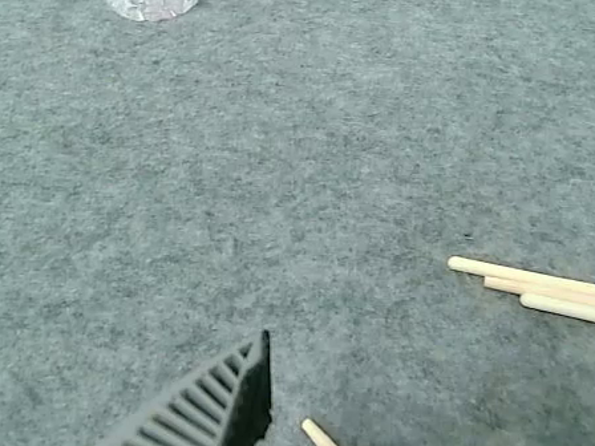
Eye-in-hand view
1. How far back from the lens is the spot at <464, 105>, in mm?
Close to 265mm.
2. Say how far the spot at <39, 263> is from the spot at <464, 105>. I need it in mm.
That's roughly 184mm.
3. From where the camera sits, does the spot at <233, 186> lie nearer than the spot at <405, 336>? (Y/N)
N.
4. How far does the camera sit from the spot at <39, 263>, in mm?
Approximately 219mm.
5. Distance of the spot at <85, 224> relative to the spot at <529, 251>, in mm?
approx 164mm
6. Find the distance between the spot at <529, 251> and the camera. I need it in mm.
That's 215mm.
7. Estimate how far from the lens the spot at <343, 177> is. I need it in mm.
It's about 239mm away.
